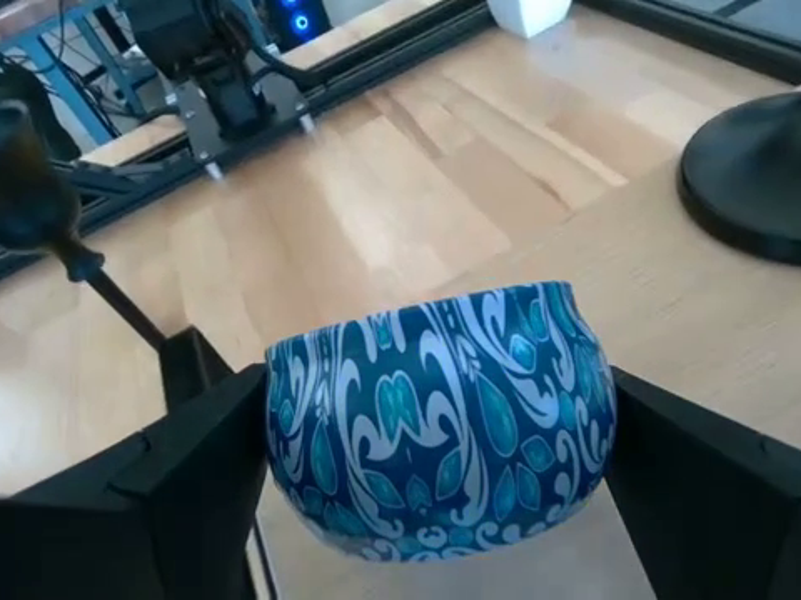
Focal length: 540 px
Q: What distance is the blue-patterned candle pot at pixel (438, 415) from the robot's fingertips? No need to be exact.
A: 3 centimeters
